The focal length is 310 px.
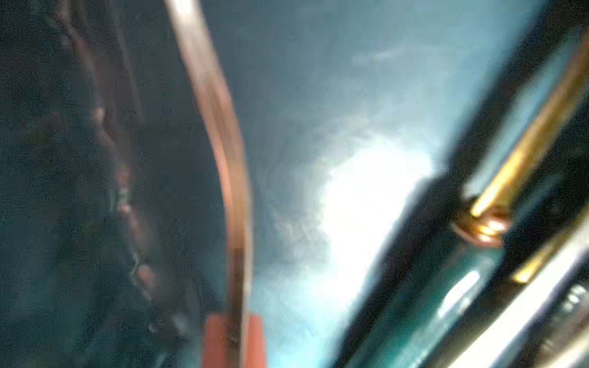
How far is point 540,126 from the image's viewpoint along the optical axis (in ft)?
0.20

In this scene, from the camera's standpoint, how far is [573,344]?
0.243ft

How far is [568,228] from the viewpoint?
6.8 cm

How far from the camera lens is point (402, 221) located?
0.07 meters

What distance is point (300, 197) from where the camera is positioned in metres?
0.06

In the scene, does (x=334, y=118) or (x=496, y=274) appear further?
(x=496, y=274)

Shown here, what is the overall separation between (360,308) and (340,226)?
1.03 inches

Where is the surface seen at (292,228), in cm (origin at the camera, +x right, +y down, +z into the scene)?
(-0.1, 0.9, 6.8)

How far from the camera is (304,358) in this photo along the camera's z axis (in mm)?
91

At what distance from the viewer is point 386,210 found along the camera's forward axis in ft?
0.23

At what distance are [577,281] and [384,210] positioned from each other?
38 millimetres

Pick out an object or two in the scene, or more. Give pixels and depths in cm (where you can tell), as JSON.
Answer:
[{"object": "spoon", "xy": [225, 168]}, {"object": "teal handle", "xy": [405, 346], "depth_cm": 7.4}]

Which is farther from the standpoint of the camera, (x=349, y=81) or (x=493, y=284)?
(x=493, y=284)

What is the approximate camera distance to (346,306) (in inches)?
3.22

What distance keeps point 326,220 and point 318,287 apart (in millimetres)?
19

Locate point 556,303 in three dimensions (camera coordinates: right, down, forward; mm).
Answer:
(53, 24, 75)

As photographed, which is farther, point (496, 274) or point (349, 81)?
point (496, 274)
